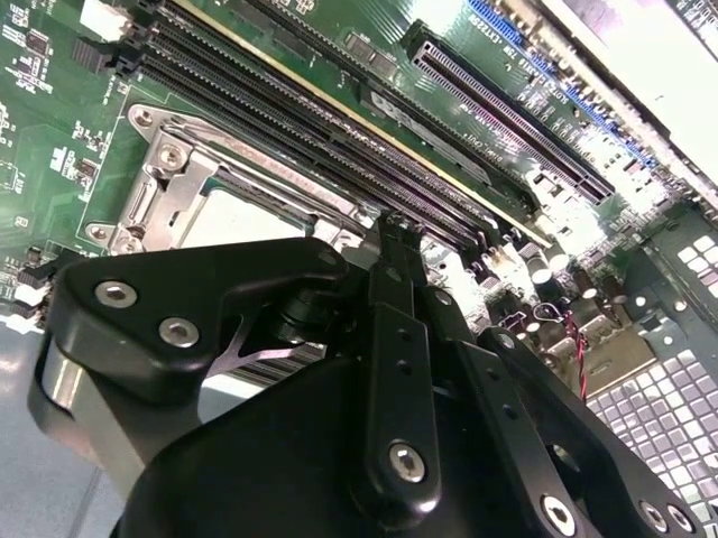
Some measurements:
d(the surface at (579, 478), the surface at (515, 44)) (centimetres) = 11.7
the surface at (579, 478) observed depth (centimetres) = 9.0
front-most of the surface at (371, 220), the surface at (515, 44) = surface at (515, 44)
the surface at (200, 318) distance to camera (centimetres) = 7.7
